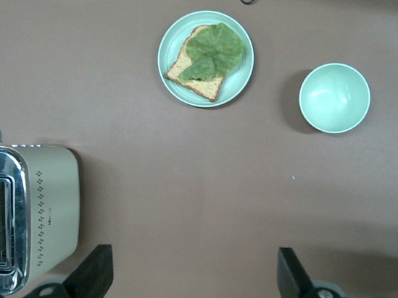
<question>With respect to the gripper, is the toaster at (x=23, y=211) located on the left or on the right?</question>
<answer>That's left.</answer>
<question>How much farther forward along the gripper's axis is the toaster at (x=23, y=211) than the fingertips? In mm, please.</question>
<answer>286 millimetres along the approach axis.</answer>
